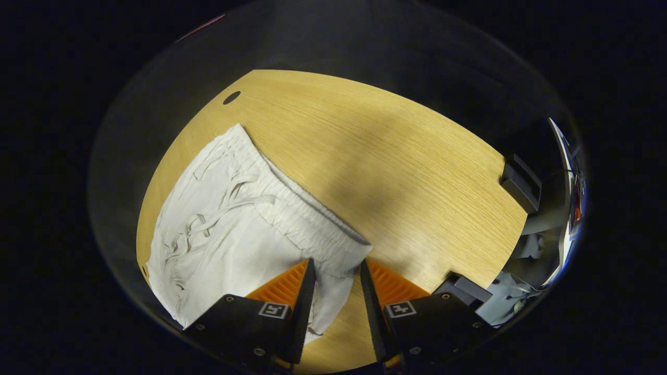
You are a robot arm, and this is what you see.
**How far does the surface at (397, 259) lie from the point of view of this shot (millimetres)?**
134 mm

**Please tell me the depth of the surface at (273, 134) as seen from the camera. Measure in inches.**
8.4 in

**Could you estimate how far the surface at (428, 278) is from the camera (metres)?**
0.121 m

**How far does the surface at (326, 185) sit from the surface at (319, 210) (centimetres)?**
3.1 cm

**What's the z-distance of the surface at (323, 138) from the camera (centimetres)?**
19.5 cm

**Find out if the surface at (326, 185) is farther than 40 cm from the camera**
no

